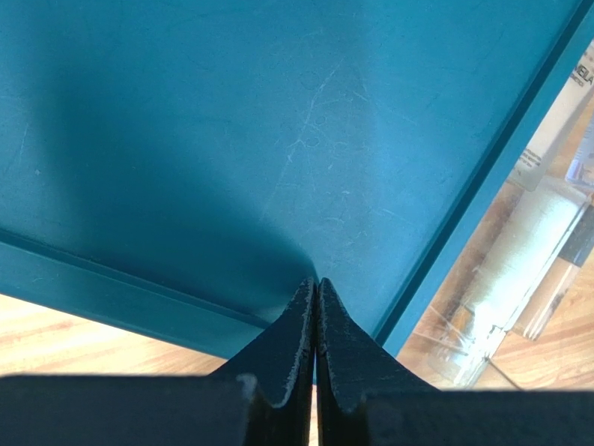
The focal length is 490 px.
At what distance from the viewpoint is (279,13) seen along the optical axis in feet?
0.398

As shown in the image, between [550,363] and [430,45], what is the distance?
0.410 m

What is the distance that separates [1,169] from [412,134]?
10.7 cm

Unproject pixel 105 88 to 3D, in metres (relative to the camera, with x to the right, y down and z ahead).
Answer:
(-0.045, -0.032, 0.116)

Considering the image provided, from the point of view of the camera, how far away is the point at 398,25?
0.427 feet

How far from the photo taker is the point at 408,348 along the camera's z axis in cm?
38.4

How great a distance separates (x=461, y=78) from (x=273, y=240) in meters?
0.072

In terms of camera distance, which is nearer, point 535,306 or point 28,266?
point 28,266

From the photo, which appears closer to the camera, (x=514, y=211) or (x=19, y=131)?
(x=19, y=131)

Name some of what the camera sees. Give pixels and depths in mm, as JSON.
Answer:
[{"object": "beige bottle", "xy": [523, 256], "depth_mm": 341}, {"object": "teal box", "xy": [168, 99], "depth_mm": 121}]

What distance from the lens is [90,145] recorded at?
11.9 centimetres

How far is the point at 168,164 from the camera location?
126mm

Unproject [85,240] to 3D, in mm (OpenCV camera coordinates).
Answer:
(-54, 4, 126)

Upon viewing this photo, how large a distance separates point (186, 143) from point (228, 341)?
59mm

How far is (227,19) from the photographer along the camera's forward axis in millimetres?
118

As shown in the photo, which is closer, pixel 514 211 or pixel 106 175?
pixel 106 175

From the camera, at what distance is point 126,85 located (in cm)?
11.7

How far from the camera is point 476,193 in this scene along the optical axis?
5.95 inches
